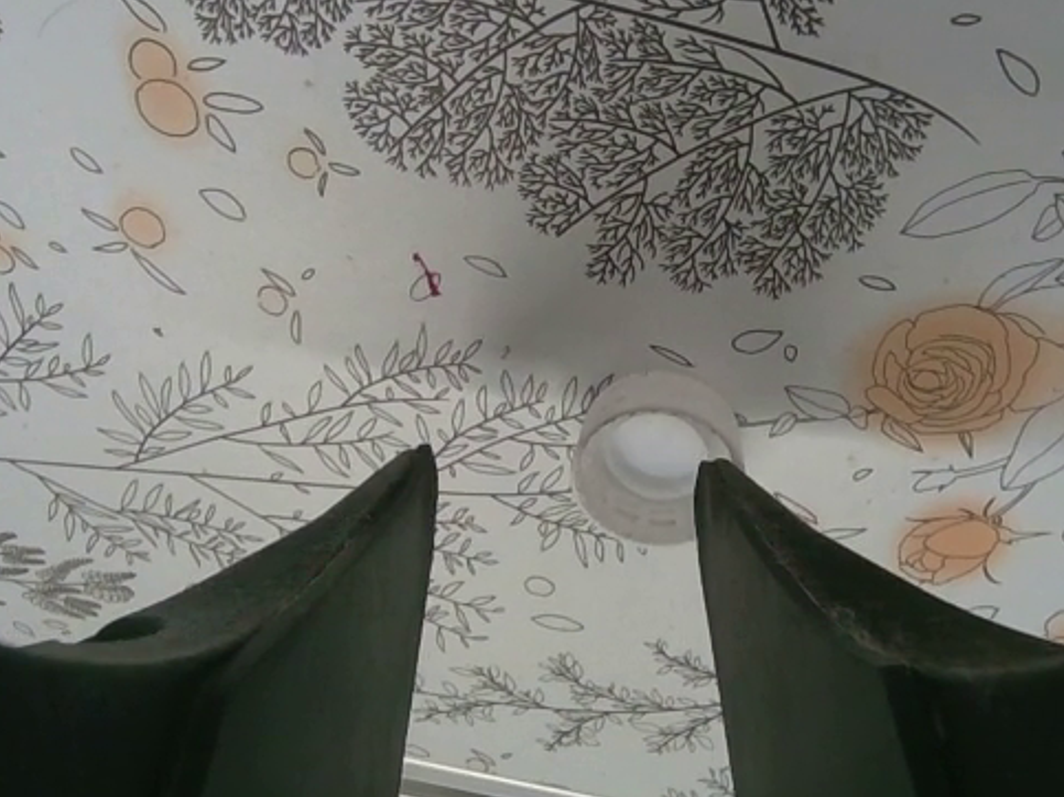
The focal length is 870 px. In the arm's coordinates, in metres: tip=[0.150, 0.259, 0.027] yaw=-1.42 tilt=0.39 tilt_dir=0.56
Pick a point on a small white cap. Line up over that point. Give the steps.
Small white cap: pixel (650, 426)
Where the gripper would land: (580, 421)
Error right in the picture ≈ 0.013 m
Error up in the picture ≈ 0.001 m
Picture right, in the arm's axes = (cos(yaw), sin(yaw)) = (cos(-1.42), sin(-1.42)) = (0.150, -0.989)
Picture up, in the arm's axes = (-sin(yaw), cos(yaw)) = (0.989, 0.150)
Move = error right · picture right + error up · picture up = 0.013 · (0.150, -0.989) + 0.001 · (0.989, 0.150) = (0.003, -0.013) m
Target = tip + move = (0.150, 0.259) + (0.003, -0.013) = (0.153, 0.246) m
Distance to move = √(0.003² + (-0.013)²) = 0.013 m
Lined up before the move (within 0.02 m)? 0.013 < 0.02, so yes
